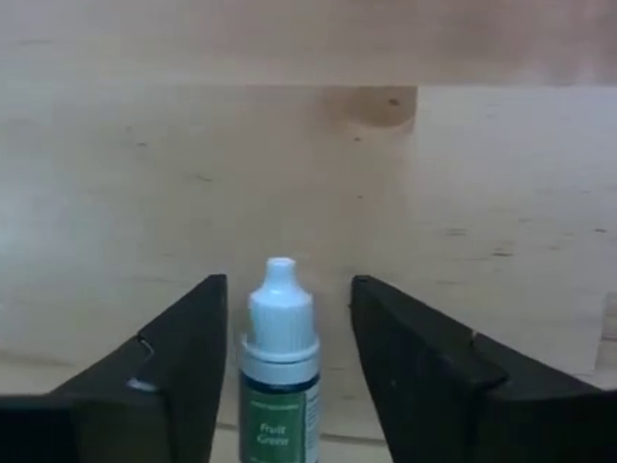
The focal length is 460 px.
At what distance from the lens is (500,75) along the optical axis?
0.329ft

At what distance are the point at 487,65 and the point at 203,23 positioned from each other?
0.062 m

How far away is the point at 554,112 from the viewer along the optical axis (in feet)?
0.333

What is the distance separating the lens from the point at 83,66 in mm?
103

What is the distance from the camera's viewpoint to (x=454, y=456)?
0.234 feet

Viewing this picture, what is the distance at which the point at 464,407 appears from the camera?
0.224ft

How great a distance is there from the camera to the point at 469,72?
101 millimetres

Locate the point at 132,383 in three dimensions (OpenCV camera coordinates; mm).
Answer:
(-23, 20, 59)

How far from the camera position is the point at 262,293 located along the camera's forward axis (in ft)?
0.335

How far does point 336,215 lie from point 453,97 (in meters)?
0.035

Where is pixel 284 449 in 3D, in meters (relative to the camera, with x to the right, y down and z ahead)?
(-0.005, 0.047, 0.101)

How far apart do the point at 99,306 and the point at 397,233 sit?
0.076 metres

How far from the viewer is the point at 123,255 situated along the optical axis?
112 mm

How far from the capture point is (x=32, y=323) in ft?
0.383

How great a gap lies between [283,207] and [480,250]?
0.147 feet

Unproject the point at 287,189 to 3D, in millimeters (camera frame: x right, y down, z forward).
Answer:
(-5, -10, 107)

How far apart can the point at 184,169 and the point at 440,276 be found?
0.064 m
